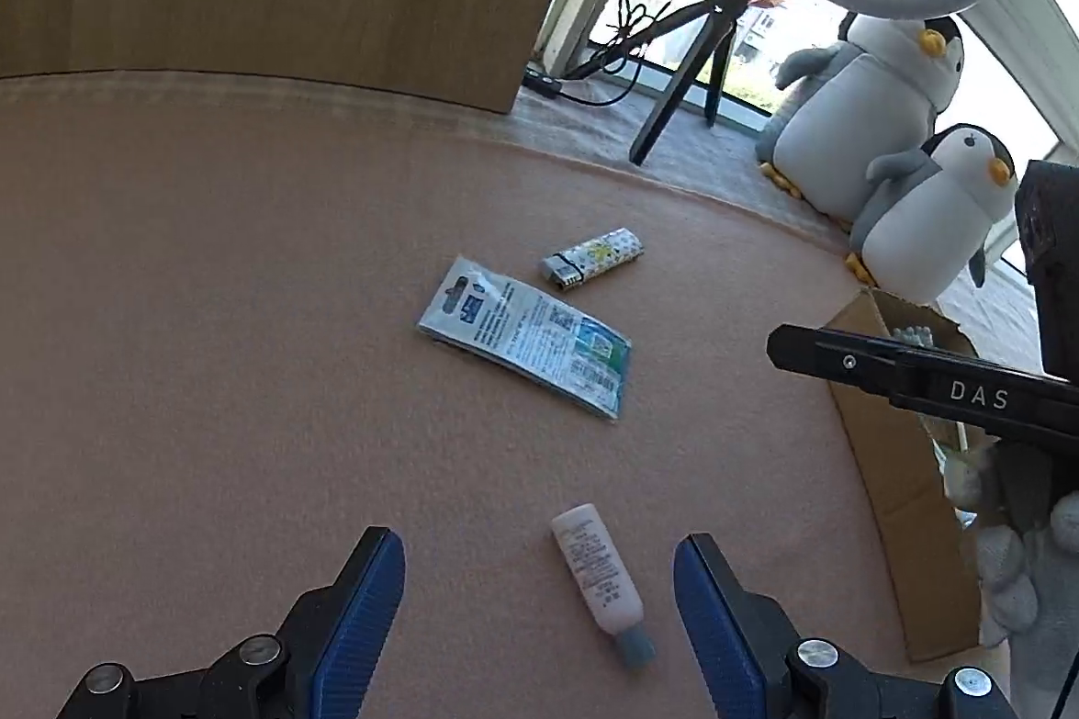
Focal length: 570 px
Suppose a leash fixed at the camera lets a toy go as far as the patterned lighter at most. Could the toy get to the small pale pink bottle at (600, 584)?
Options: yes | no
yes
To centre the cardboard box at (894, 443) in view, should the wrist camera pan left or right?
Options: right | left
right
